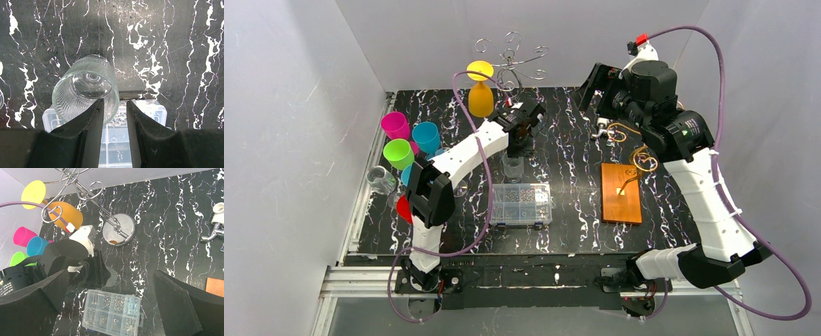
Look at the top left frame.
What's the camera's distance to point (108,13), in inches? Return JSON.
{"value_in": 9.0}
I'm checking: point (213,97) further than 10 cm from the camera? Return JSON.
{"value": true}
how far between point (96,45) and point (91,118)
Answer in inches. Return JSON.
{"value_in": 6.7}
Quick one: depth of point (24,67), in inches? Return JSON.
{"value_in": 10.0}
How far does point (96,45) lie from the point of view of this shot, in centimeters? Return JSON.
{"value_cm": 24.4}
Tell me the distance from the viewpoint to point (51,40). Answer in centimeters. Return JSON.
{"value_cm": 23.9}
